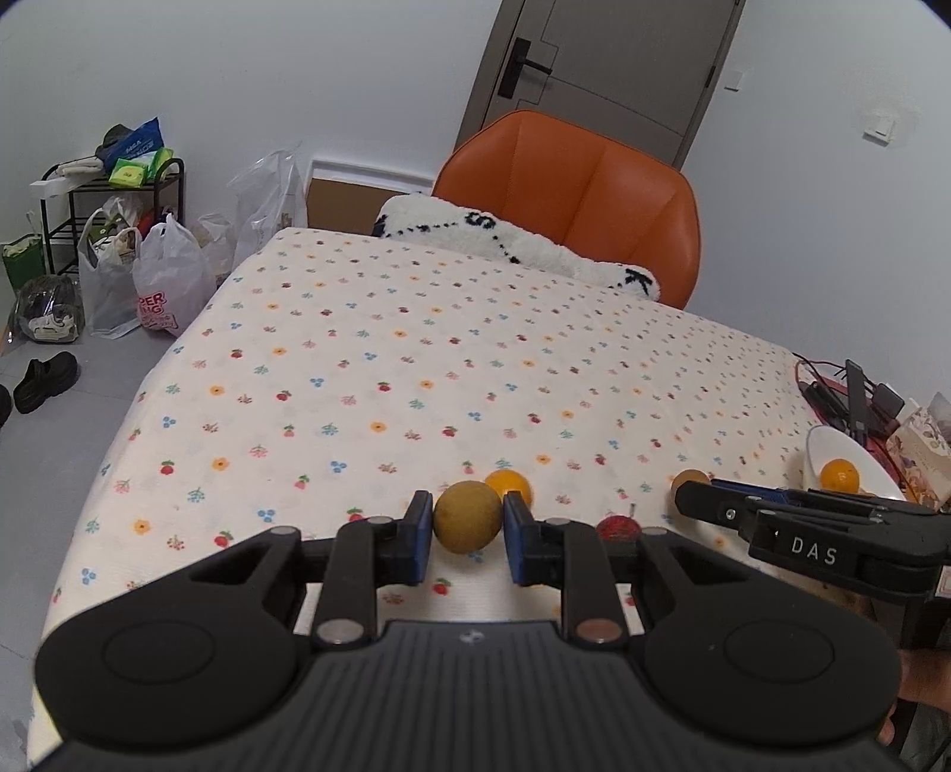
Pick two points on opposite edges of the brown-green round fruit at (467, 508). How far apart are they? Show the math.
Real span ≈ 2.5 cm
Edges: (467, 480), (467, 552)
Apparent span = 552 - 480 = 72 px
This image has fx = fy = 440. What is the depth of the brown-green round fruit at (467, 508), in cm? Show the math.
Distance = focal length × real span / apparent span = 440 × 2.5 / 72 = 15.3 cm
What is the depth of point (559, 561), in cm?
10.2
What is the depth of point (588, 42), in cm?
113.8
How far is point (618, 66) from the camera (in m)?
1.205
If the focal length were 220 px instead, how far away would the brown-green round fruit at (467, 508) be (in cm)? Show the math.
Distance = focal length × real span / apparent span = 220 × 2.5 / 72 = 7.6 cm
